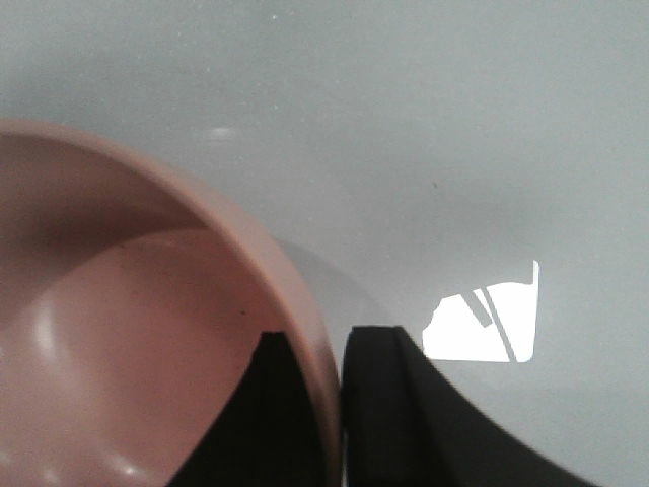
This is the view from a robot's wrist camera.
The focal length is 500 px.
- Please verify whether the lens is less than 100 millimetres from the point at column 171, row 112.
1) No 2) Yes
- 1
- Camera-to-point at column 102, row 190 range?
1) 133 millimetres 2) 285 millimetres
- 1
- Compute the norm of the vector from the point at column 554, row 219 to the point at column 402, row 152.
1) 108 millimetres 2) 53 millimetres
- 2
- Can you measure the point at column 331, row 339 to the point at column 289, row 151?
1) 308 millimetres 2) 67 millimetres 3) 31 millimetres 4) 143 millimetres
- 2
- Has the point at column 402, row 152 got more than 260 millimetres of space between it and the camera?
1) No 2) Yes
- 1
